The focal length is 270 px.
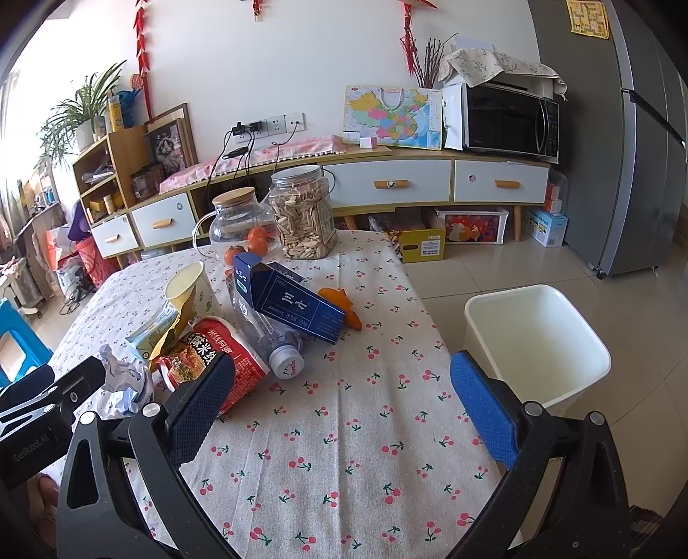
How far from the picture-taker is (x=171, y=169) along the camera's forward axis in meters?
1.077

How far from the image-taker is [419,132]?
0.934m

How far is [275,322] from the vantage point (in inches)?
10.23

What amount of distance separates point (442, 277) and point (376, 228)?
0.308 metres

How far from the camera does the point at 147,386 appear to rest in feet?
0.705

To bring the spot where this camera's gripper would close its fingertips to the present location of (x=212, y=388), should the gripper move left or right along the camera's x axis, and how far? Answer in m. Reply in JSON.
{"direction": "left", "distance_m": 0.051}

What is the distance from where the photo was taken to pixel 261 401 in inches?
9.33

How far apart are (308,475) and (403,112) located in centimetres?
117.3

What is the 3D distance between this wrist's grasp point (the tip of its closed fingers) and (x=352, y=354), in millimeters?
156

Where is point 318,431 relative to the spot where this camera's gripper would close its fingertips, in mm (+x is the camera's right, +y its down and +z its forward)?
(-24, 96, 78)

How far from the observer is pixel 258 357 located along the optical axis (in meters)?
0.227

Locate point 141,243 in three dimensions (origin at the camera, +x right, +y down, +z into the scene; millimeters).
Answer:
(-995, -183, 1016)

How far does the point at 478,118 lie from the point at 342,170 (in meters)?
0.533

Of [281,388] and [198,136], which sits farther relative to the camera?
[198,136]

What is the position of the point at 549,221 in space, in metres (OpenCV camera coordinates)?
(0.955, -0.277, 0.937)

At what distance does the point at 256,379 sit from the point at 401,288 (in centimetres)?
23.6

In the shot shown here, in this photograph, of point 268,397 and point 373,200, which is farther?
point 373,200

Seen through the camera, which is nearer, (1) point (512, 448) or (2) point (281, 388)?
(1) point (512, 448)

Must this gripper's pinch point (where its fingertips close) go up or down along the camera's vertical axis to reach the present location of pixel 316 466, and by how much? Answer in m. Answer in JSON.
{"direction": "down", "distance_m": 0.116}

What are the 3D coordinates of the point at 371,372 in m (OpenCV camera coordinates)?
(0.028, 0.093, 0.258)

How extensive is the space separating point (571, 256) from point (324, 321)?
1272 mm

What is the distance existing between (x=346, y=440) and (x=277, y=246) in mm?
396

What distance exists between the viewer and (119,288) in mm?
466

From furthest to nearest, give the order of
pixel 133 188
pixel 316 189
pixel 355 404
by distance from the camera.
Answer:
pixel 133 188, pixel 316 189, pixel 355 404

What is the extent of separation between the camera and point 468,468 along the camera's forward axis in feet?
0.524

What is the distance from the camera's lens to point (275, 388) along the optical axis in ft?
0.821

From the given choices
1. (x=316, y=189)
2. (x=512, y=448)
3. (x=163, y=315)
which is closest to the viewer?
(x=512, y=448)
